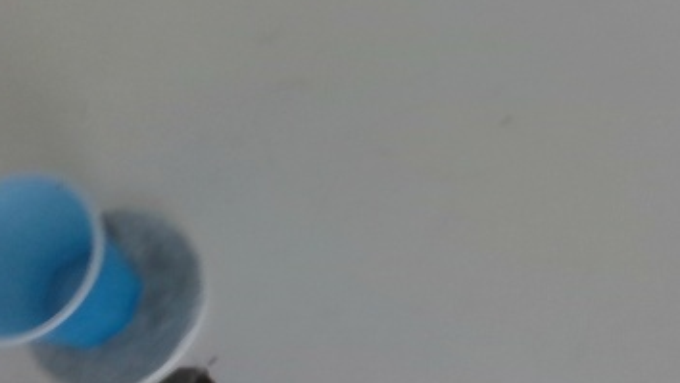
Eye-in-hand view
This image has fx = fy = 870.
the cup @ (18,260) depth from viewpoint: 42.8 centimeters
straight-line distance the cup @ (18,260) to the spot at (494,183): 23.7 centimeters
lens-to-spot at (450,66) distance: 49.1 centimeters
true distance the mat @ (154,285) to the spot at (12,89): 15.7 centimeters
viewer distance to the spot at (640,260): 43.2 centimeters
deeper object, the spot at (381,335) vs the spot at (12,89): the spot at (12,89)
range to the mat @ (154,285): 46.5 centimeters
